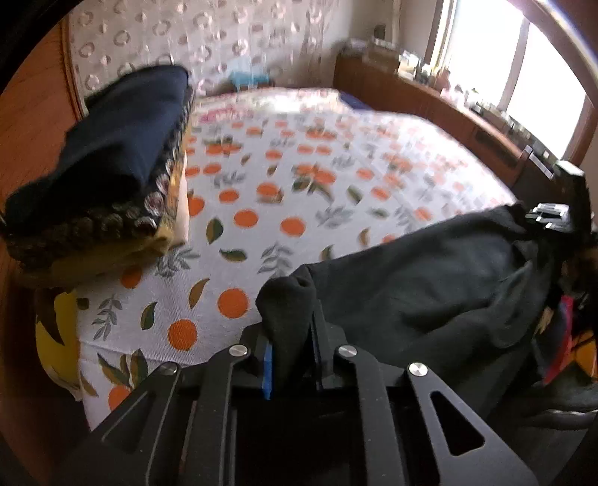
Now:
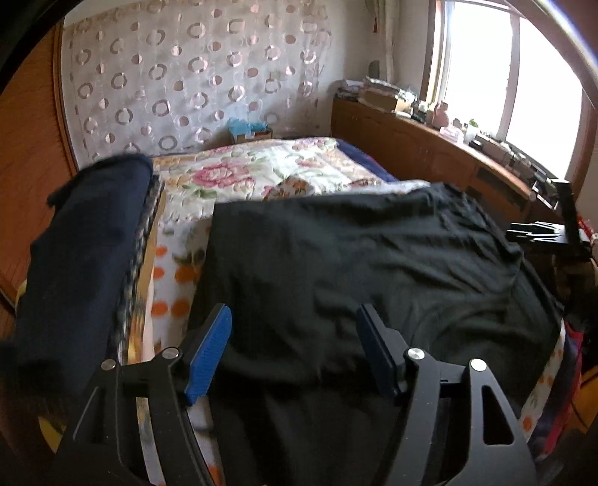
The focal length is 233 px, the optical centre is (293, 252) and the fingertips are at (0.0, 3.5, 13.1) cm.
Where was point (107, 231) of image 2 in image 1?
[160, 95]
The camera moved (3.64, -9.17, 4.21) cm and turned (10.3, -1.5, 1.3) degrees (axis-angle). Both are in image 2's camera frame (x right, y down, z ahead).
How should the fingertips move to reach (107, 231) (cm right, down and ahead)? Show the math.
Same point in image 1: (160, 95)
Lens distortion: too large to triangulate
Depth by eye ≈ 14.3 cm
Right of the camera ≈ -15.1 cm
Down from the camera ≈ -1.8 cm
From the fingertips = (right, down, depth) - fingertips = (-15.1, -1.8, 14.3) - (0.0, 3.5, 13.1) = (-15.1, -5.3, 1.2) cm
Between the fingers? no
